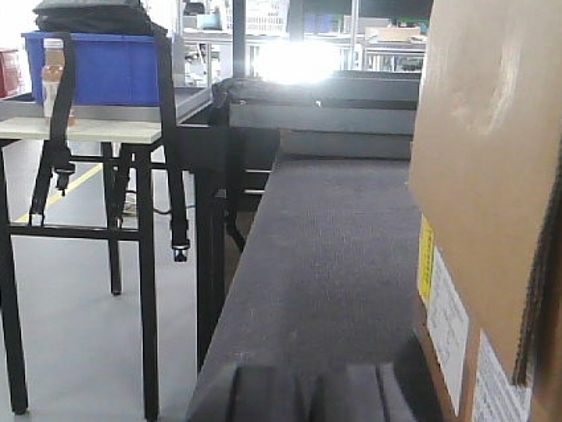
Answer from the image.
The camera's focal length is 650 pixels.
Can you estimate how far the spot at pixel (91, 392) is from the spot at pixel (46, 37)? [feet] Number only.
Answer: 3
Can you estimate how far the dark-legged table at (76, 131) is from the spot at pixel (359, 396)? [feet] Number only.
Answer: 5
Can you estimate how far the spot at pixel (281, 286) is from the blue bin at (102, 69)? [feet] Number only.
Answer: 4
Can you estimate how far the spot at pixel (348, 254) is from the spot at pixel (210, 253)? [feet] Number only.
Answer: 3
How much distance separates the camera from the dark-legged table at (76, 131)? [feet] Number only.
Answer: 5
Given the blue bin at (102, 69) and the spot at pixel (281, 286), return the one farther from the camera.
Answer: blue bin at (102, 69)
Which would the camera see as farther away: the spot at pixel (210, 253) or the spot at pixel (348, 254)?
Answer: spot at pixel (210, 253)
